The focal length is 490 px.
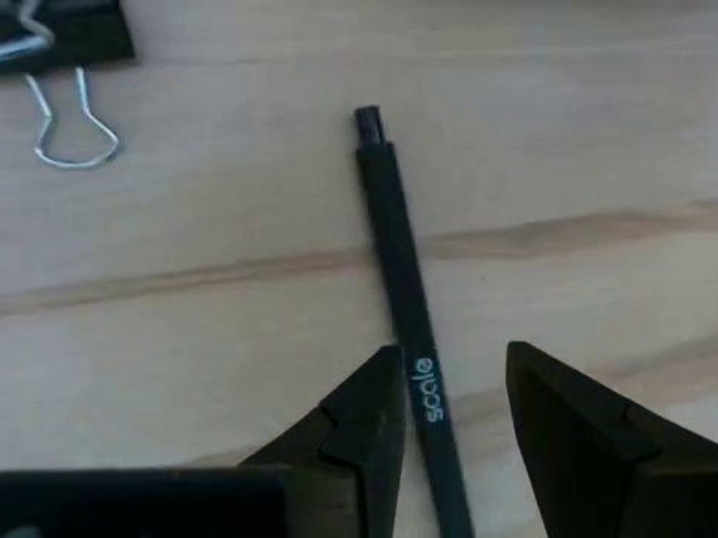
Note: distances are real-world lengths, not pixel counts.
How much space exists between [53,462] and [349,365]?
72 mm

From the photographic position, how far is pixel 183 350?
121 millimetres

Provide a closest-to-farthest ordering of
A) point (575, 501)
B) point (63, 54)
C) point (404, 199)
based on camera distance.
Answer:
point (575, 501), point (63, 54), point (404, 199)

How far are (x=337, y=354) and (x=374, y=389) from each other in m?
0.050

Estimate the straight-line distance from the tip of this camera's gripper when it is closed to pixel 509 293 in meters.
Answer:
0.041

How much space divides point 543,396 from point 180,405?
0.087 m

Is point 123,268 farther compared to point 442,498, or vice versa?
point 442,498

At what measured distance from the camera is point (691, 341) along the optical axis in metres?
0.157

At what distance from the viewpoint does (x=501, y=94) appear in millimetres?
132

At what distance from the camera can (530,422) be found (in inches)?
3.44

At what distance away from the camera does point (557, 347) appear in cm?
14.5

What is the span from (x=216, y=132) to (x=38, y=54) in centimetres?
3.5

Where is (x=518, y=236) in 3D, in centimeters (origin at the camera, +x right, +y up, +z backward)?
(4.7, 0.9, -13.8)

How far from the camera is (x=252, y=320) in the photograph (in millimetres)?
124

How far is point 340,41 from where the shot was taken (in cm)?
12.2

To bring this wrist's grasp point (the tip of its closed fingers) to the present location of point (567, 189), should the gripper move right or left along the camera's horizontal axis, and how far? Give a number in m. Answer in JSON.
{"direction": "right", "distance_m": 0.041}

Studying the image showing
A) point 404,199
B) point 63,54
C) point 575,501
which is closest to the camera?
point 575,501

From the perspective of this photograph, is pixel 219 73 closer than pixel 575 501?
No

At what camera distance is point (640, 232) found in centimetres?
14.7

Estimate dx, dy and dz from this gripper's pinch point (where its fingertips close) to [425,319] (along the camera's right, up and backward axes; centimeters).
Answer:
(-0.3, 0.7, -2.3)

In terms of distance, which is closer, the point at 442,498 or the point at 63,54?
the point at 63,54

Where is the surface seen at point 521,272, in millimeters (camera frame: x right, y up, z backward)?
(48, -1, -139)

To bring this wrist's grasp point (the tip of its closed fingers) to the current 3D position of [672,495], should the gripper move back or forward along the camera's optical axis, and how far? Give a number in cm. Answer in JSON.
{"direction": "back", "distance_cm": 6.1}

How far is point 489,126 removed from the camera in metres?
0.132

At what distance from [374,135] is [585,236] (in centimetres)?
7.3

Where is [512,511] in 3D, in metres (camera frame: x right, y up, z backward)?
(0.048, -0.077, -0.147)

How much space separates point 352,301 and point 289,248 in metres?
0.021
